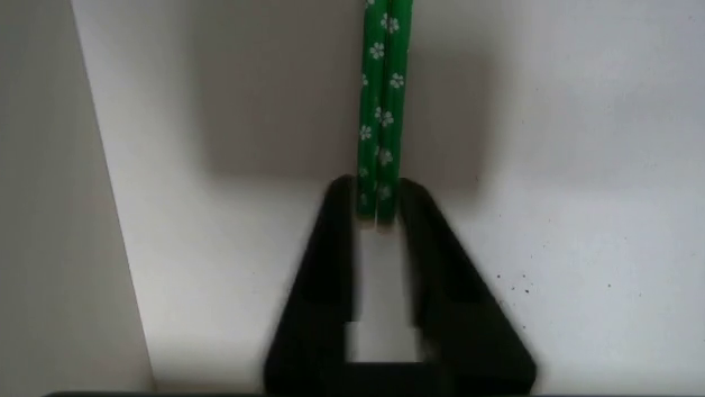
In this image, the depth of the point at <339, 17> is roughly 12 cm.
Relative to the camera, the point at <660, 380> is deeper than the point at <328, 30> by 6 cm.
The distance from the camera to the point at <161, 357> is 17 cm.
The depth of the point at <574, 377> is 17 cm.
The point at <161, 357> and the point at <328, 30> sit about 17 cm from each other.
